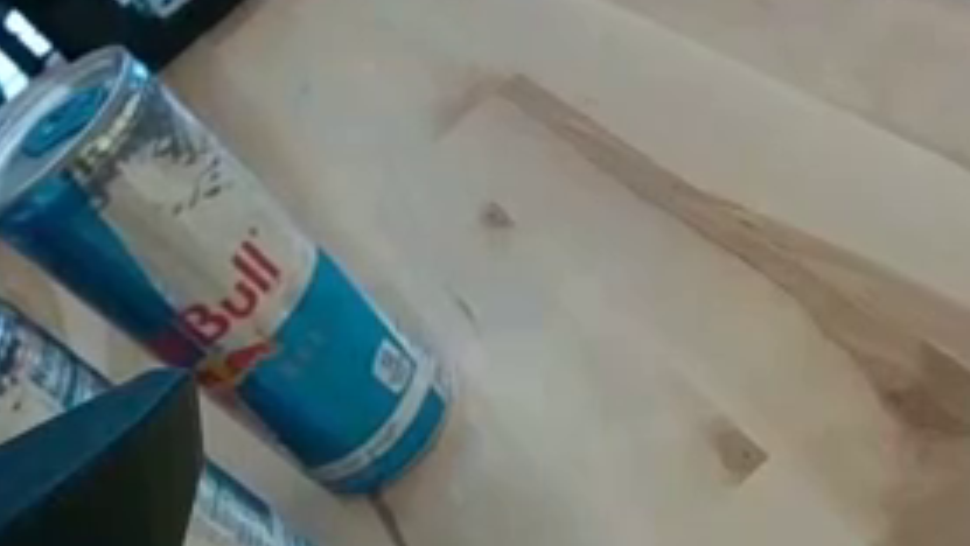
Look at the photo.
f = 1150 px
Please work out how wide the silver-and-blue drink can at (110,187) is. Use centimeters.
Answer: Roughly 4.8 cm.
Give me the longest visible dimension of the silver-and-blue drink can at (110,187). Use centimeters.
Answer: I'd say 14.2 cm.
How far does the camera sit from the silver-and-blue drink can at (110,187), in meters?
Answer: Its depth is about 0.256 m.
